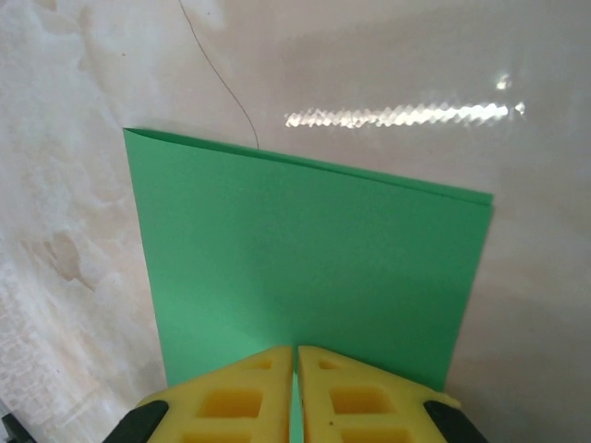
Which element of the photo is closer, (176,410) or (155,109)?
(176,410)

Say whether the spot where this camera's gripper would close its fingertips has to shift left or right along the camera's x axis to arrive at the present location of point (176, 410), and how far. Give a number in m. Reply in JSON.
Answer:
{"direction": "left", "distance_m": 0.021}

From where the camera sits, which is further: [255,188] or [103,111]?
[103,111]

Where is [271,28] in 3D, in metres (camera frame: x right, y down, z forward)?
(-0.005, -0.038, 0.069)

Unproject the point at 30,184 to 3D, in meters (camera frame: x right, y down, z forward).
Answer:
(-0.121, -0.019, 0.165)

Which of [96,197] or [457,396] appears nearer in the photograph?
[457,396]

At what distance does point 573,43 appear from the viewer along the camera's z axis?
46 millimetres

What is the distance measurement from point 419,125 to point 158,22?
0.068 meters

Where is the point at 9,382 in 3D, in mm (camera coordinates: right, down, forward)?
(-293, 161, 368)

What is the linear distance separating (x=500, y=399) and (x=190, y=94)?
9.2cm

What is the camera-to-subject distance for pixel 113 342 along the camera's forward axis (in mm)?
167

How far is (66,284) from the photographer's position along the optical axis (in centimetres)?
18.0

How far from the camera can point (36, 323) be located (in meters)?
0.239

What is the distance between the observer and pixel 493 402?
0.067 metres

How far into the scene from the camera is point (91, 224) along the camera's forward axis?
141 millimetres

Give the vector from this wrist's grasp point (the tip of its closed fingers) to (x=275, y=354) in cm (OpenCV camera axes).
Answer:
(-0.5, -0.6, -1.1)

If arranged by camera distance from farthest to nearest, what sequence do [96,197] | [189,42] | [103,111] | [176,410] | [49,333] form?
[49,333]
[96,197]
[103,111]
[189,42]
[176,410]

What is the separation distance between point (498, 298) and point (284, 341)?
0.179ft

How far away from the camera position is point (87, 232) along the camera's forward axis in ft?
0.478

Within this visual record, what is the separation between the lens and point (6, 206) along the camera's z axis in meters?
0.196

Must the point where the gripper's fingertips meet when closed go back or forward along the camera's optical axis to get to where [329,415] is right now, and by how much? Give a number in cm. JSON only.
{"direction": "back", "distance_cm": 3.4}

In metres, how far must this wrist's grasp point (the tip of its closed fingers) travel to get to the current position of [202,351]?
0.044

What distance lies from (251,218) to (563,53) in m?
0.065

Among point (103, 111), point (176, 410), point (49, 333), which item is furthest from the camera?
point (49, 333)

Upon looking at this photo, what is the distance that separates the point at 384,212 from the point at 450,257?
1.4 centimetres

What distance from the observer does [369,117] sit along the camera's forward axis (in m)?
0.064
